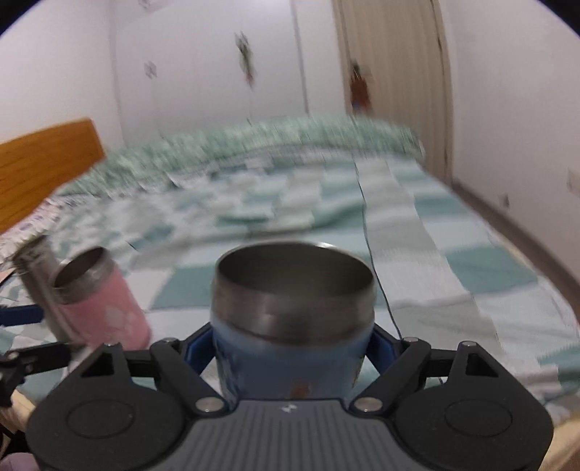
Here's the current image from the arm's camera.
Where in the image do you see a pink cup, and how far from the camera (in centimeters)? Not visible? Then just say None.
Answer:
(105, 300), 21.1 cm
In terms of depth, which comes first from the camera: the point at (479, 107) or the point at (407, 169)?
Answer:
the point at (407, 169)
